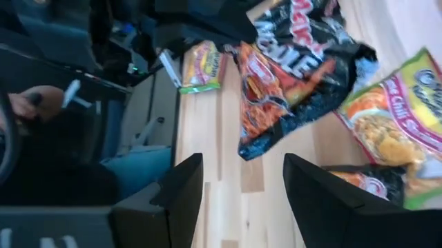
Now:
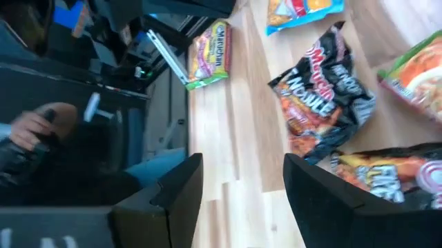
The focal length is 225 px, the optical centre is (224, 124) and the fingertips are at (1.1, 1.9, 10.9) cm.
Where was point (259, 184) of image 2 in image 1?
[239, 185]
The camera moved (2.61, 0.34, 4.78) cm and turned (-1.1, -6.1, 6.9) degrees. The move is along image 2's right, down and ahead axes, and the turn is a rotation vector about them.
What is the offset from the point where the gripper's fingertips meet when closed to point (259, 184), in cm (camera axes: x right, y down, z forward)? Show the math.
In image 1: (239, 185)
Lens distortion: small, but the parallax is too slight for a reliable depth
Depth by eye: about 33.7 cm
Right of the camera = (x - centre x) * depth / focal length = (259 - 224) * 33.7 / 225 = 5.2 cm
Down from the camera = (y - centre y) * depth / focal length = (184 - 124) * 33.7 / 225 = 9.0 cm
From the fingertips = (right, down, depth) - fingertips = (5.2, 9.0, 33.7) - (1.1, 1.9, 10.9) = (4.1, 7.1, 22.8) cm
Would closing now pinch that exact spot? no
